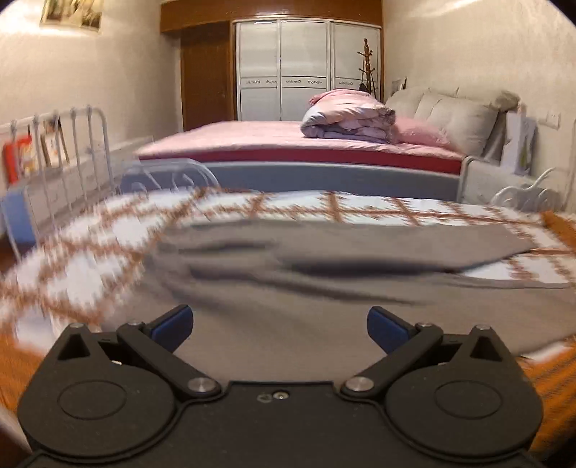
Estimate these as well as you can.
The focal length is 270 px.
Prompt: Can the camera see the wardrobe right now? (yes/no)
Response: Yes

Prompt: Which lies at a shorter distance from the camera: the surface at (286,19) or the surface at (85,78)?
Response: The surface at (85,78), I think.

